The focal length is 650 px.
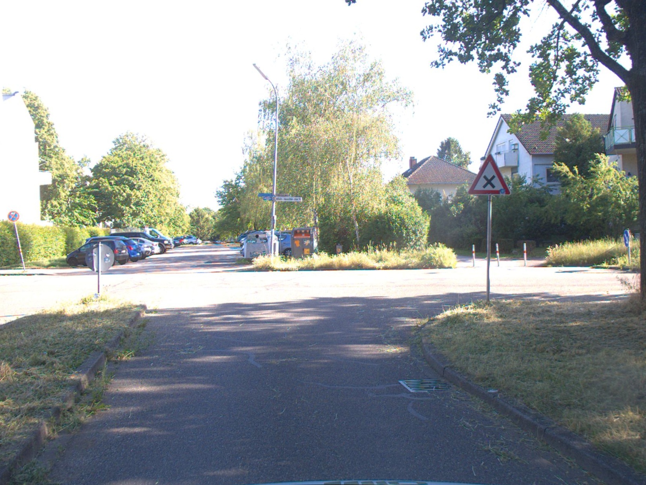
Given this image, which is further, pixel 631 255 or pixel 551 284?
pixel 631 255

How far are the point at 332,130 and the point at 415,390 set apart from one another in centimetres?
2953

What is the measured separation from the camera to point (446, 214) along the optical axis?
47764mm

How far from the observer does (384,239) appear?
34.5 m

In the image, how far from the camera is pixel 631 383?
5.86m

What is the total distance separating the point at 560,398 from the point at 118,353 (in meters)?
5.37

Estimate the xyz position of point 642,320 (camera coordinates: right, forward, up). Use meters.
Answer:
(4.43, 8.93, -1.03)

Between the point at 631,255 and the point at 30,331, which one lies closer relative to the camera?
the point at 30,331

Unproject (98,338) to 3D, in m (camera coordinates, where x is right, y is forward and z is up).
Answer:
(-3.19, 9.38, -1.30)

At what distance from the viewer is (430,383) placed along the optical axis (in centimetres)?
703

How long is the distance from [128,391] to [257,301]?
28.7 feet

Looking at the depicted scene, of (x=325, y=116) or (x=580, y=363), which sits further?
(x=325, y=116)

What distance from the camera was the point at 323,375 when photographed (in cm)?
743

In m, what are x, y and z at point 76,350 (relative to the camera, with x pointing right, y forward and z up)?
(-3.12, 8.37, -1.30)

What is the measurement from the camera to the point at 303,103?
131 ft

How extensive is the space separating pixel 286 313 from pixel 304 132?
86.1 ft

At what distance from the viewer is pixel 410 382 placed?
6991mm

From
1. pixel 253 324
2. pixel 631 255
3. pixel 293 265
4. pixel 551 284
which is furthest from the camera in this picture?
pixel 293 265

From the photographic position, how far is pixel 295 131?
127 ft

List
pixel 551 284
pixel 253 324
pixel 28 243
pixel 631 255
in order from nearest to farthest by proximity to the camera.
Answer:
pixel 253 324 < pixel 551 284 < pixel 631 255 < pixel 28 243

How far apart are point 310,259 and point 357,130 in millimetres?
8564

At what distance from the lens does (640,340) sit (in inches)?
307

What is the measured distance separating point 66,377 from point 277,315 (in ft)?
20.4
